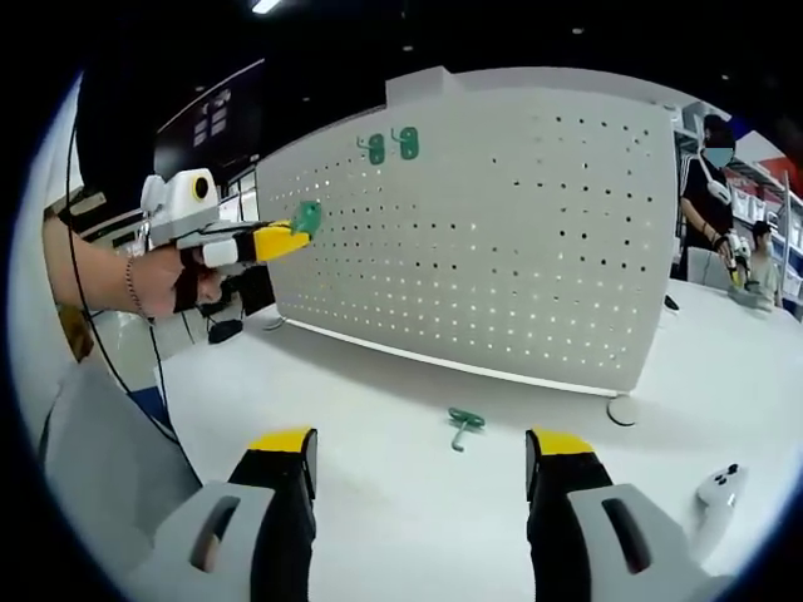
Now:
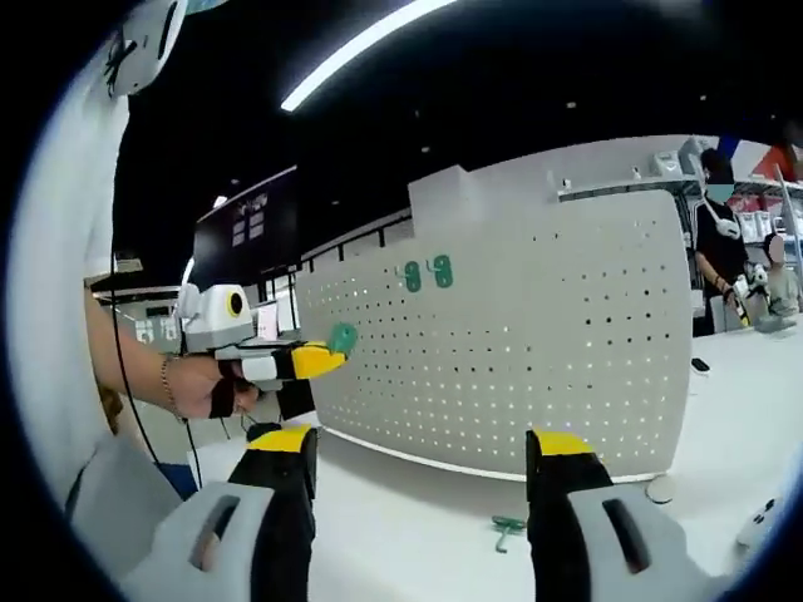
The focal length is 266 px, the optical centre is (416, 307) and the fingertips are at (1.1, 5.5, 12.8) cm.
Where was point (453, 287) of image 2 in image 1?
[418, 160]
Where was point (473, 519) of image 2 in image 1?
[429, 410]
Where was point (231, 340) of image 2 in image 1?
[194, 227]
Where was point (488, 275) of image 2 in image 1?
[458, 151]
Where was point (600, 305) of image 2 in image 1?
[577, 218]
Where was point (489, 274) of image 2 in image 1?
[459, 150]
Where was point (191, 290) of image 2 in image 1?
[155, 180]
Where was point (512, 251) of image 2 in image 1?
[486, 132]
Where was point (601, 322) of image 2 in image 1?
[576, 237]
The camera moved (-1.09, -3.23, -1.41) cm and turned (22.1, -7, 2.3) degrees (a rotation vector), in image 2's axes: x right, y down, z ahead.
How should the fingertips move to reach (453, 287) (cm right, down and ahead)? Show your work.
Match in image 1: (418, 160)
Lens distortion: too large to triangulate
Depth ~ 35.6 cm
Right of the camera = (x - centre x) * depth / focal length = (453 - 416) * 35.6 / 266 = 5.0 cm
Down from the camera = (y - centre y) * depth / focal length = (287 - 307) * 35.6 / 266 = -2.7 cm
From the fingertips = (right, down, depth) - fingertips = (5.0, -2.7, 35.6) - (1.1, 5.5, 12.8) = (3.9, -8.2, 22.8) cm
Would the fingertips close on that exact spot? no
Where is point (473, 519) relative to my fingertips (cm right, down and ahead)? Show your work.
Match in image 1: (429, 410)
Lens distortion: too large to triangulate
Depth ~ 24.9 cm
Right of the camera ~ 7.2 cm
Down from the camera ~ 26.8 cm
From the fingertips = (right, down, depth) - fingertips = (7.2, 26.8, 24.9) - (1.1, 5.5, 12.8) = (6.1, 21.3, 12.1) cm
Would the fingertips close on that exact spot? no
